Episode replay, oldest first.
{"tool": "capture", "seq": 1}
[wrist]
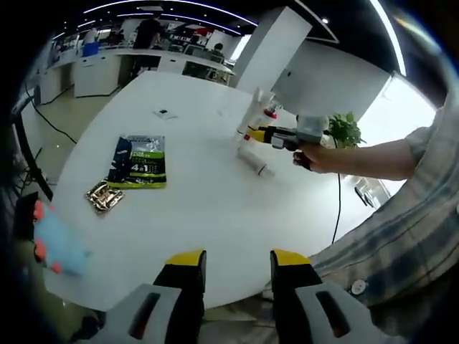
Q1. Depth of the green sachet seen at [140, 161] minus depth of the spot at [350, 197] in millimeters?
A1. -390

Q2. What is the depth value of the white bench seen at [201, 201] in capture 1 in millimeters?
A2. 269

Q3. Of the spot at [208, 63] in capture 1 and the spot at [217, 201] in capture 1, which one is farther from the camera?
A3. spot at [208, 63] in capture 1

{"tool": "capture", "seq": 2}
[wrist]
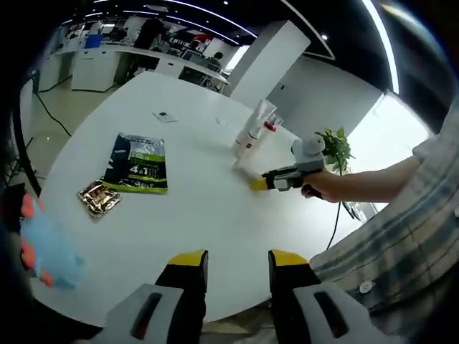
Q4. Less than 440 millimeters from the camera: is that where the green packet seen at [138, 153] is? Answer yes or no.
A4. Yes

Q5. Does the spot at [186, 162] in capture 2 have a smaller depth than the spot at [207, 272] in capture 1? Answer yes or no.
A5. No

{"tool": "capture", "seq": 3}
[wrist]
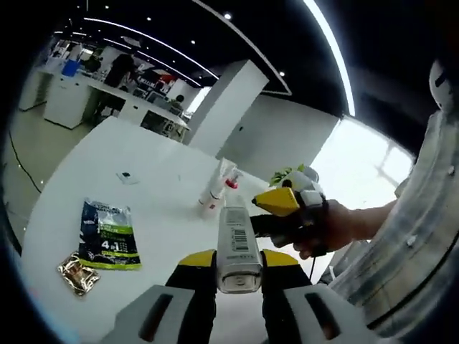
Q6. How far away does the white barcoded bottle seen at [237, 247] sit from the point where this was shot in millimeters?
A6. 92

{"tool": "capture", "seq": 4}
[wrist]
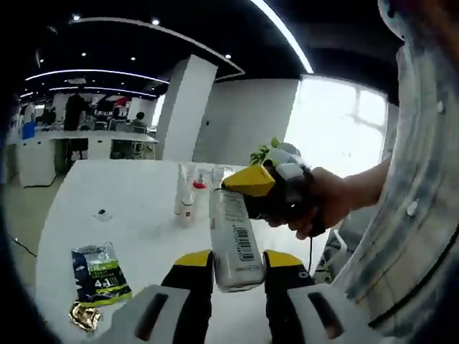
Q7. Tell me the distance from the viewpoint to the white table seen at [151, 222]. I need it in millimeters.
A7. 384

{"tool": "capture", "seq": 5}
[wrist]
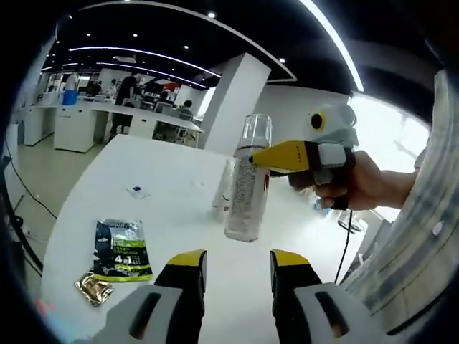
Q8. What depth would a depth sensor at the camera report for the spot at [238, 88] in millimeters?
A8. 2417

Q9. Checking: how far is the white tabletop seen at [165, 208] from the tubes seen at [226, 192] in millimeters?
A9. 179

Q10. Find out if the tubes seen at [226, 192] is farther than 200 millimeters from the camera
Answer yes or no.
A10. Yes

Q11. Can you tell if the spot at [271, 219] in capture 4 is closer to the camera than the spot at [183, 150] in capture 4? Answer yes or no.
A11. Yes

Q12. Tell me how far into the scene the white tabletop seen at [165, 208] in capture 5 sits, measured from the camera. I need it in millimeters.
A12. 388

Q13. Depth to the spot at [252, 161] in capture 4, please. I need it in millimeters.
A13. 1251

